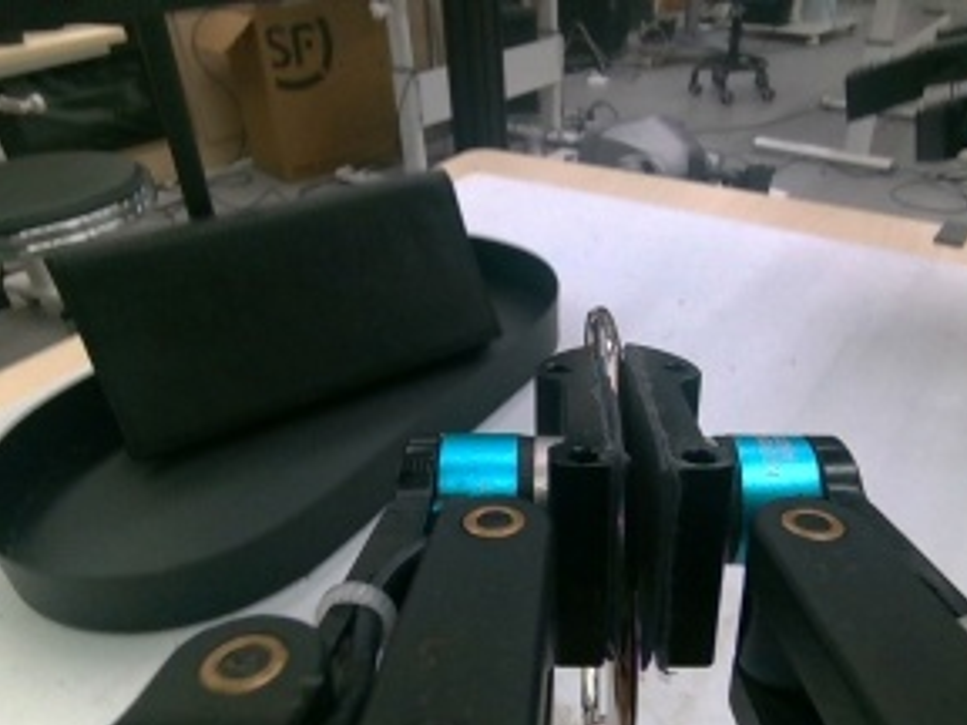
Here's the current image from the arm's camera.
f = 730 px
> Does the black tray near (135, 545) need to be pushed right or left to be horizontally centred in the photo?
Right
> Does the width of the black wallet exceed 40 millimeters?
Yes
> Toward the black tray near (135, 545) in the image: is the black wallet moved up or down?
Down
